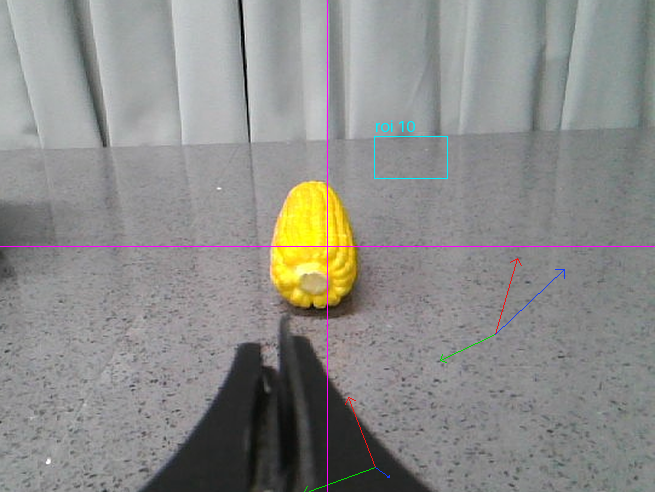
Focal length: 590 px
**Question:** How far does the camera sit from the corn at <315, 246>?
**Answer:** about 338 mm

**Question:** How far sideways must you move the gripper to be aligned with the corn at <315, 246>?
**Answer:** 25 mm to the right

